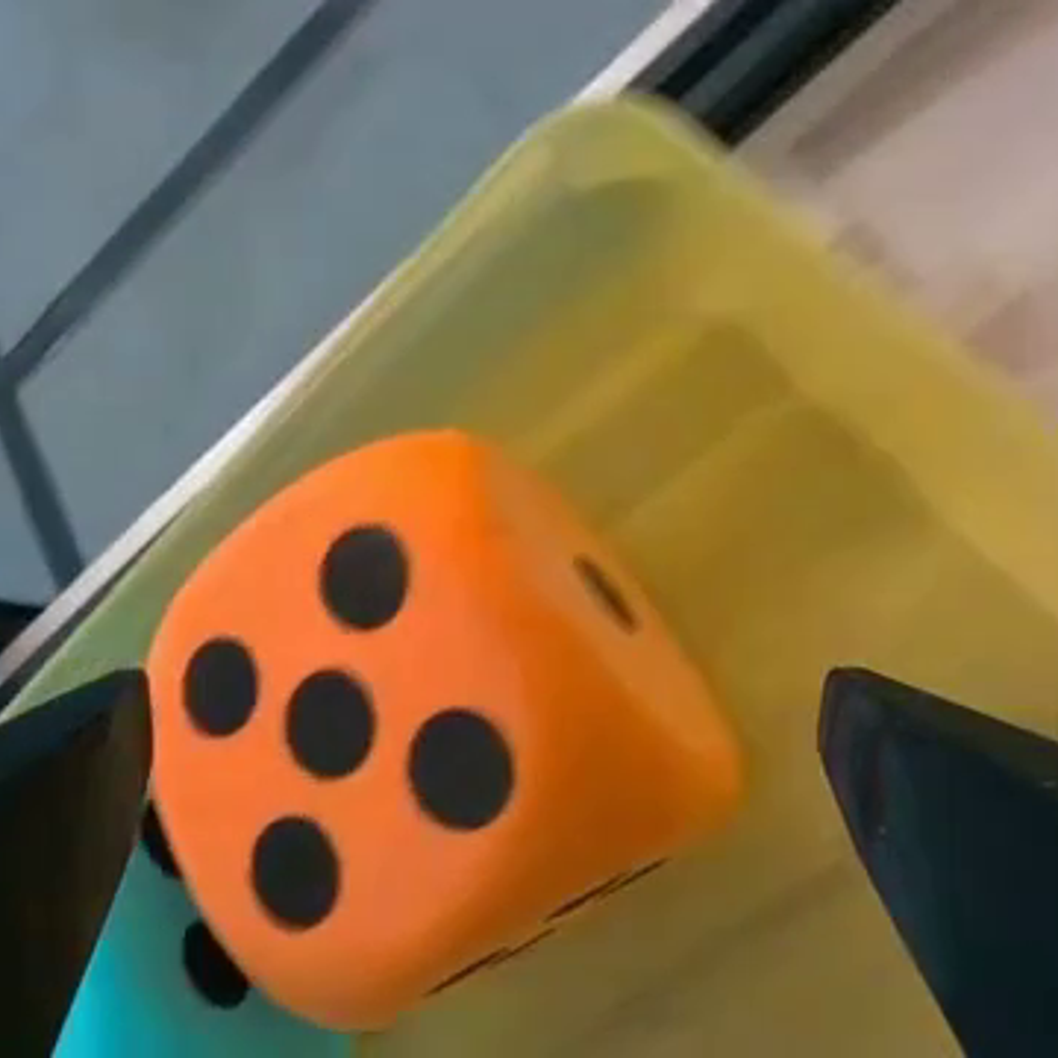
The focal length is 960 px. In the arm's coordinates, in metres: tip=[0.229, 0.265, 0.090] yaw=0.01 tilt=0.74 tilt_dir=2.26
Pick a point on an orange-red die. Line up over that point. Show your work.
Orange-red die: at (398, 733)
Where the gripper would land: (561, 707)
Error right in the picture ≈ -0.024 m
Error up in the picture ≈ -0.004 m
Picture right, in the arm's axes = (cos(yaw), sin(yaw)) = (cos(0.01), sin(0.01)) = (1.000, 0.010)
Picture up, in the arm's axes = (-sin(yaw), cos(yaw)) = (-0.010, 1.000)
Move = error right × picture right + error up × picture up = -0.024 × (1.000, 0.010) + (-0.004) × (-0.010, 1.000) = (-0.024, -0.004) m
Target = tip + move = (0.229, 0.265) + (-0.024, -0.004) = (0.205, 0.261) m
Length of the move = √((-0.024)² + (-0.004)²) = 0.024 m
Lined up before moving (within 0.02 m)? 0.024 ≥ 0.02, so no
